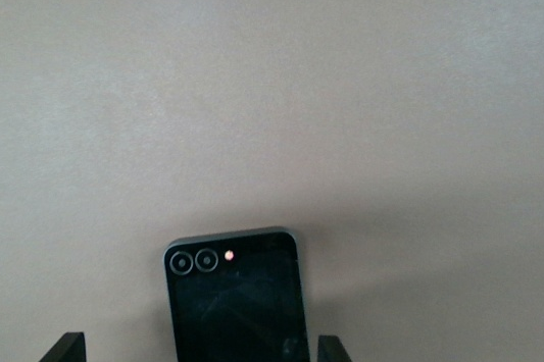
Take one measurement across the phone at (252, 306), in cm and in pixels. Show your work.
Physical size ≈ 7.1 cm
Edges: (171, 316), (302, 300)
Apparent size = √((302 - 171)² + (316 - 300)²) = 132 px
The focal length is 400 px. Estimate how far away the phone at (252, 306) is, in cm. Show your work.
Depth = focal length × physical size / apparent size = 400 × 7.1 / 132 = 21.5 cm
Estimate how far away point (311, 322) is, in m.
0.23
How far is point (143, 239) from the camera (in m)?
0.22
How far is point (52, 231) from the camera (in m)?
0.22
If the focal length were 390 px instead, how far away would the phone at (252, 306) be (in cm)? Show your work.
Depth = focal length × physical size / apparent size = 390 × 7.1 / 132 = 21.0 cm
